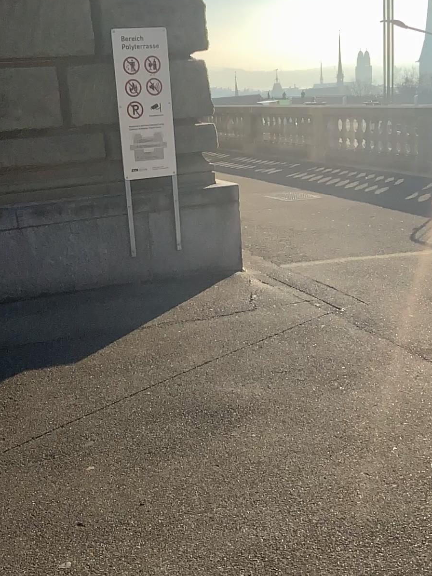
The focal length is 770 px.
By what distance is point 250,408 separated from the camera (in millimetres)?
3770

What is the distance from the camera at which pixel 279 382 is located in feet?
13.3

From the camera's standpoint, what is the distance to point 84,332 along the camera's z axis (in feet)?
16.2

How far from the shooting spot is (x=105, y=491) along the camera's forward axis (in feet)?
9.97

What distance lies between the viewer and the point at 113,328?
5.01 m

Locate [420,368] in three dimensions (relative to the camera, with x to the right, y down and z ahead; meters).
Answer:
(1.09, 0.43, 4.15)

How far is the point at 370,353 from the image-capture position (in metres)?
4.40

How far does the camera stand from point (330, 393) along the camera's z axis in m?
3.90

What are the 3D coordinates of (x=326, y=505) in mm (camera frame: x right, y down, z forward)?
(407, 802, 2888)

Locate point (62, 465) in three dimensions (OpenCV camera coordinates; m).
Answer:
(-0.64, 0.74, 3.24)

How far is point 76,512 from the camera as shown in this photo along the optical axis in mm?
2891

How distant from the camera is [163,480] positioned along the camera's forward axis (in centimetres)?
311
